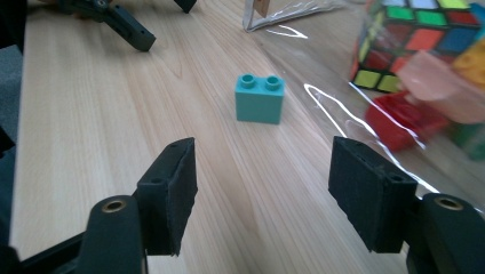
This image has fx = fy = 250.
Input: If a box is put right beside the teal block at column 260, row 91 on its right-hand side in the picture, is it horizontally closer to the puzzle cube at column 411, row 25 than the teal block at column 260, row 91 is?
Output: Yes
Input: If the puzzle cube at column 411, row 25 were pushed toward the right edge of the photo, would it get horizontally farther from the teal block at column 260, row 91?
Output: Yes
